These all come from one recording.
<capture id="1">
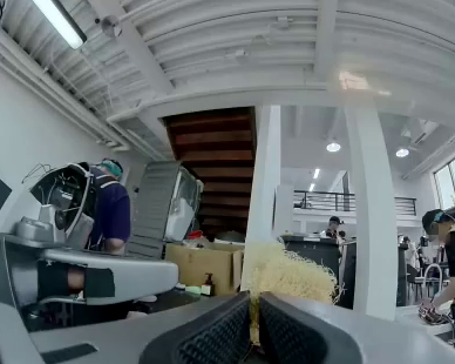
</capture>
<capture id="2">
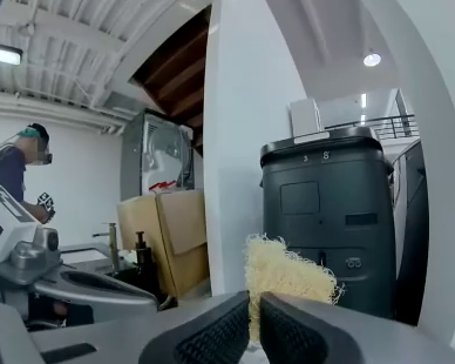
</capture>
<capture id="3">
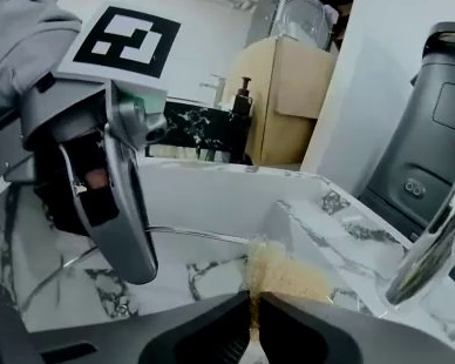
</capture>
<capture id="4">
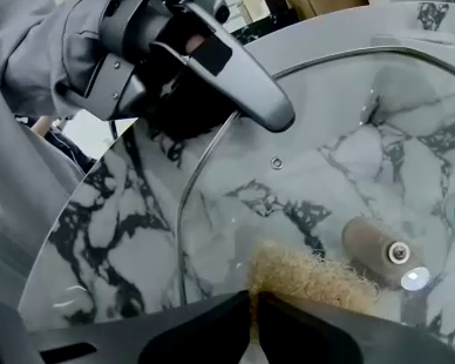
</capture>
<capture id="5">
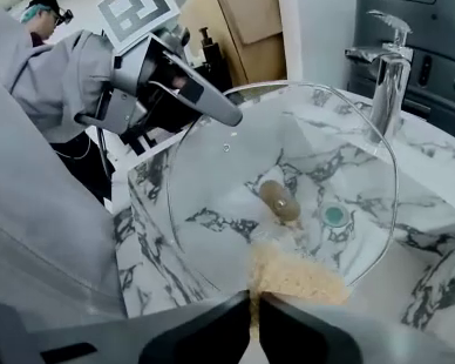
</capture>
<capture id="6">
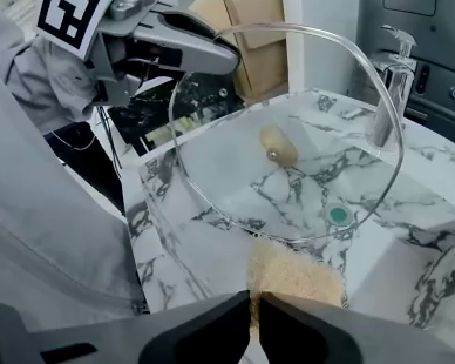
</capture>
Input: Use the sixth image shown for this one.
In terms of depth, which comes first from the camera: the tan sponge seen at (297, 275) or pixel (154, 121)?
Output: The tan sponge seen at (297, 275) is nearer the lens.
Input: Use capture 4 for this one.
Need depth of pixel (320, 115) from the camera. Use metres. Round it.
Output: I'd say 0.2 meters.
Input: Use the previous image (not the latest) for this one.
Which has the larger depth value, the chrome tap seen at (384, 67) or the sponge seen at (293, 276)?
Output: It would be the chrome tap.
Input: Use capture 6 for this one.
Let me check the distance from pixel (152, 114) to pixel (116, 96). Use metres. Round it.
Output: I get 0.5 meters.
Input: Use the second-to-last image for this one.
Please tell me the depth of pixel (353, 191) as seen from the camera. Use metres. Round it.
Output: The depth is 0.3 meters.
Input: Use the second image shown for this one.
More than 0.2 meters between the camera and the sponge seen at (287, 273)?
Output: nope
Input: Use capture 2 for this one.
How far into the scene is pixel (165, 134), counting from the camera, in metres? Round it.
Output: I'd estimate 1.8 meters.
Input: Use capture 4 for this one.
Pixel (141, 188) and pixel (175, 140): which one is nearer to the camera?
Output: Pixel (141, 188) is closer.
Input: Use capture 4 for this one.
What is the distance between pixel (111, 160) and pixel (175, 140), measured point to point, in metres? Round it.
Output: 0.1 meters
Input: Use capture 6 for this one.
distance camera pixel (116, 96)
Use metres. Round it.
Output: Around 0.2 meters.
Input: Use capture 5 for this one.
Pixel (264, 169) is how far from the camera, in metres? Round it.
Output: I'd say 0.4 meters.
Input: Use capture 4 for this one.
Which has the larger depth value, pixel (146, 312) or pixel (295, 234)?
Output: The more distant is pixel (295, 234).
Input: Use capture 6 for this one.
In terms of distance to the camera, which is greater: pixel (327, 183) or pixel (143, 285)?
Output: pixel (327, 183)
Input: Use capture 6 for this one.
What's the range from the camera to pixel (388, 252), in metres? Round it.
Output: Somewhere near 0.2 meters.
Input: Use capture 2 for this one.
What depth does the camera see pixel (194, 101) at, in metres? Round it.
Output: It's roughly 2.3 meters from the lens.
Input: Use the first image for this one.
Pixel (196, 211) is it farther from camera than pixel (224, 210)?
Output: nope
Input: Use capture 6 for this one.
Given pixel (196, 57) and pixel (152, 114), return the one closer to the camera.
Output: pixel (196, 57)
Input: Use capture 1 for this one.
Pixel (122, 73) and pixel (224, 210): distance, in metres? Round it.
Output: It's about 2.8 meters.
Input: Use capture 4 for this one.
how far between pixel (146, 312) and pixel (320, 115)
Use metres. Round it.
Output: Around 0.3 meters.
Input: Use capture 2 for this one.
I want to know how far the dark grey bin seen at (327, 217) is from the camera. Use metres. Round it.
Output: 0.6 meters or so.
